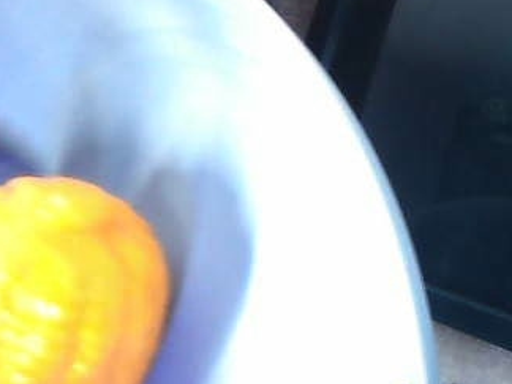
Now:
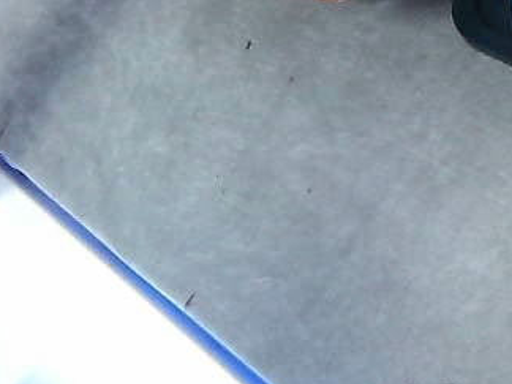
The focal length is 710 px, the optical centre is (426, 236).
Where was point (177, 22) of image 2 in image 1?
out of view
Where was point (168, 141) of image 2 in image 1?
out of view
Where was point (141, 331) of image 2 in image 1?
out of view
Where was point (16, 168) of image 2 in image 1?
out of view
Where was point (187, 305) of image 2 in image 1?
out of view
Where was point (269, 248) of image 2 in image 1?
out of view
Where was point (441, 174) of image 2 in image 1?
out of view
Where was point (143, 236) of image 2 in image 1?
out of view
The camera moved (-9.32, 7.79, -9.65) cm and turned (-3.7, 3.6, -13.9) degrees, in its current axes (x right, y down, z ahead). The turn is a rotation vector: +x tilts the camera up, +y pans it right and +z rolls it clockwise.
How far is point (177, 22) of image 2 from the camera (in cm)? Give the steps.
Same point in image 1: out of view, so can't triangulate
Estimated depth ≈ 47.1 cm
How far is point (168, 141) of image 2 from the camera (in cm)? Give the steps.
Same point in image 1: out of view, so can't triangulate
Estimated depth ≈ 45.0 cm
